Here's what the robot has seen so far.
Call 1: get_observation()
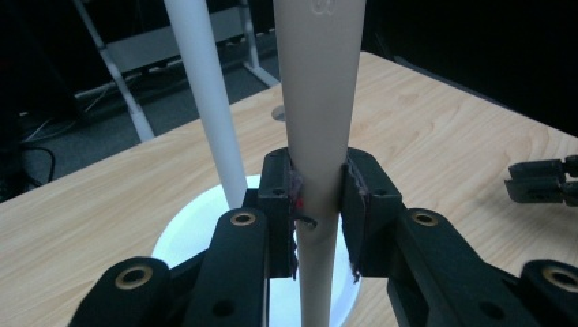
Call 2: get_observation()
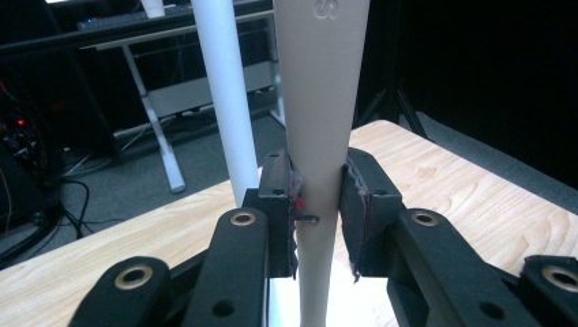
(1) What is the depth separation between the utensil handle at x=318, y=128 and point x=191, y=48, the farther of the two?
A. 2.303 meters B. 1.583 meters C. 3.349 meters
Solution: B
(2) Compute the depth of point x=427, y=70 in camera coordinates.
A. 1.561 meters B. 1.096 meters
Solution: A
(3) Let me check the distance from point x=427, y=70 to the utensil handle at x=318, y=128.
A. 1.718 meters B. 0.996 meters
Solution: A
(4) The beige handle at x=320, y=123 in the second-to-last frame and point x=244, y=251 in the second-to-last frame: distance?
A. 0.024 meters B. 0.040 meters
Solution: B
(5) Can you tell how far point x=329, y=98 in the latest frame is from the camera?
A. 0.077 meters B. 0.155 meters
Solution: A
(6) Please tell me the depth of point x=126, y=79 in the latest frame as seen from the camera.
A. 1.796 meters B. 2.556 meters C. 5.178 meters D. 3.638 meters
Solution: A
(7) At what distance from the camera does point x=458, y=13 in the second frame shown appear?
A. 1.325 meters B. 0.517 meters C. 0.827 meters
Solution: A
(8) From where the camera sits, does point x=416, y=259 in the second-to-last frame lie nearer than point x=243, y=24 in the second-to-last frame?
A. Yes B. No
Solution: A
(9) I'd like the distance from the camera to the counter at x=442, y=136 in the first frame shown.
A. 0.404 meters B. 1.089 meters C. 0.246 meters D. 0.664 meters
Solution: A
